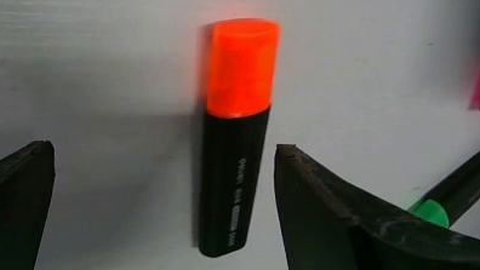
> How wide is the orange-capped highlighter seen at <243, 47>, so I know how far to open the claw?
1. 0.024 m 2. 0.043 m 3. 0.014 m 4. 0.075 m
1
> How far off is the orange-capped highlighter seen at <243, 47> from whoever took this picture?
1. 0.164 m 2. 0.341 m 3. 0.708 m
1
